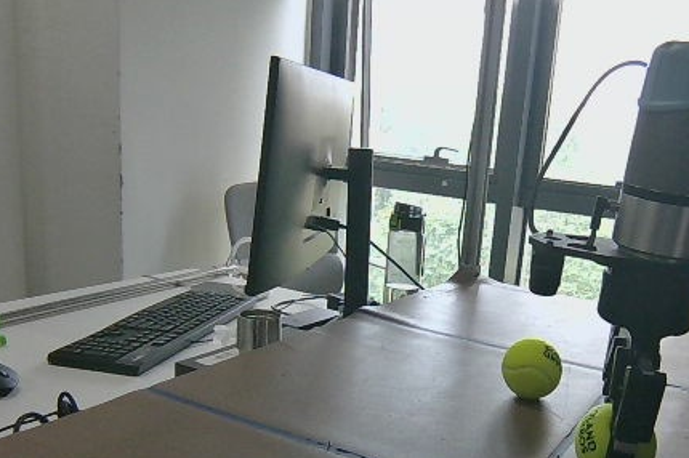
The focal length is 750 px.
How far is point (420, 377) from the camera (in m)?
0.873
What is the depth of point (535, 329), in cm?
113.1
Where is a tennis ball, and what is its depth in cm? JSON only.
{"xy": [532, 365], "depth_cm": 80.2}
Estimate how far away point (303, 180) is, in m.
1.125
